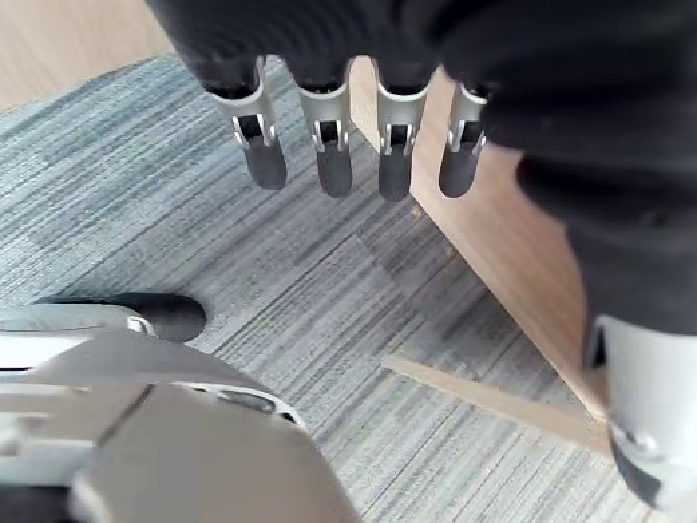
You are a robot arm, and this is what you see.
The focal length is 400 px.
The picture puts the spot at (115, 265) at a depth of 54.9 cm.
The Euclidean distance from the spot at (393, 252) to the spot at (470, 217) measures 13.0 cm.
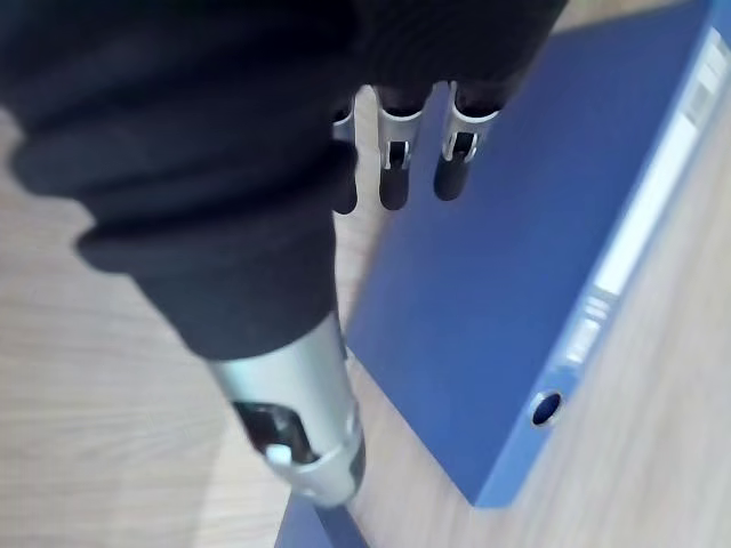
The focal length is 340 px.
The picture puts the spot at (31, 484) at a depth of 31.3 cm.
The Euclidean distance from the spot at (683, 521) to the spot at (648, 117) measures 20.3 cm.
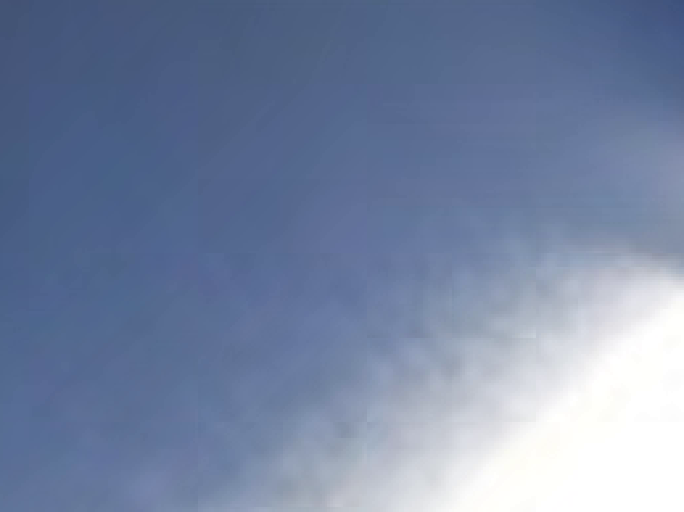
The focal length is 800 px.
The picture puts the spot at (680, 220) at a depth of 7.8 cm.
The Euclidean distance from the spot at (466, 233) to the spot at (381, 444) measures 1.8 cm.
